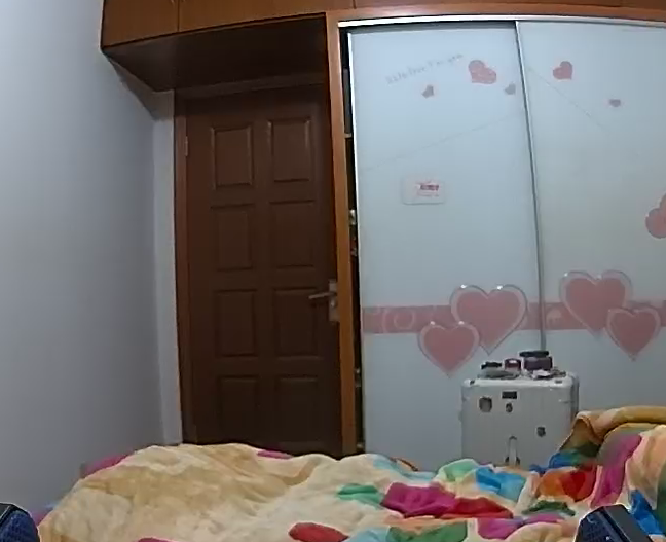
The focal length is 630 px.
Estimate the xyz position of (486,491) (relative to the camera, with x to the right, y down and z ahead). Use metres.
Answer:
(0.308, 0.429, 1.182)

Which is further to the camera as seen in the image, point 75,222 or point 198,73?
point 198,73

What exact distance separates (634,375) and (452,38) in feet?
4.806

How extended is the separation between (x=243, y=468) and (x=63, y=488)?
127.6cm

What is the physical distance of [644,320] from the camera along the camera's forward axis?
217.3 cm

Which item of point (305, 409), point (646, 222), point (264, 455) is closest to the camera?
point (264, 455)

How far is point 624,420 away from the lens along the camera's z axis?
118.7cm

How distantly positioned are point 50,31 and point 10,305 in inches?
42.31

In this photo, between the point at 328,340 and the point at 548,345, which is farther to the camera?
the point at 328,340

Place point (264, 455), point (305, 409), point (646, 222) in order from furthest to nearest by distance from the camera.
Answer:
point (305, 409) → point (646, 222) → point (264, 455)

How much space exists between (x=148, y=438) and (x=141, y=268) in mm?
814

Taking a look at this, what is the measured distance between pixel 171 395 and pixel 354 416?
46.54 inches

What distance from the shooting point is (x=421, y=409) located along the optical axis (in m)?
2.301

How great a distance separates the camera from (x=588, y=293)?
2221 millimetres

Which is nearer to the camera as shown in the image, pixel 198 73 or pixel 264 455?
pixel 264 455

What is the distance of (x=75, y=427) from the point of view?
2228 millimetres

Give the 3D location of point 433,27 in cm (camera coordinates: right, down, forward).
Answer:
(40.3, -98.0, 240.1)

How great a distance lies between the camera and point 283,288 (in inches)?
118.97

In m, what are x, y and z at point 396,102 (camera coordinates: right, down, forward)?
(0.246, -0.655, 2.406)

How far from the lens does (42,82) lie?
6.964 ft

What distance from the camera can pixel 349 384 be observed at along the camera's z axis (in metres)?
2.320

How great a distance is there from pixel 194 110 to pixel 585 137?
1921 millimetres

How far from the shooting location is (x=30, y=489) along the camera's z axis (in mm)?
1869
